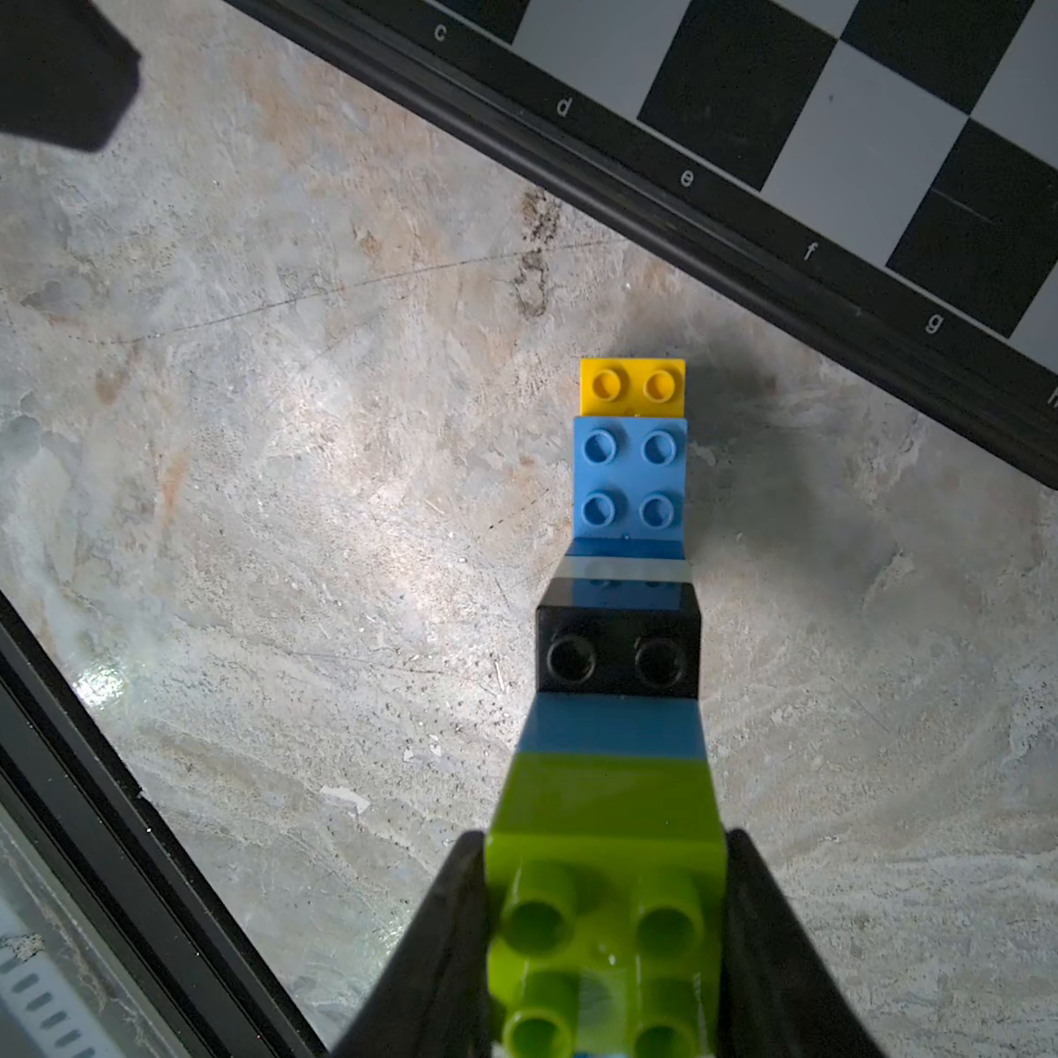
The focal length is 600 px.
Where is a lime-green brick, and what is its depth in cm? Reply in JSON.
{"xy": [605, 846], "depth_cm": 7.9}
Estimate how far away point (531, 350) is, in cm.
21.7
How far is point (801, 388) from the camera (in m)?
0.210
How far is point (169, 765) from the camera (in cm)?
27.0
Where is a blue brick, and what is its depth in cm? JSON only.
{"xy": [628, 453], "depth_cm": 15.3}
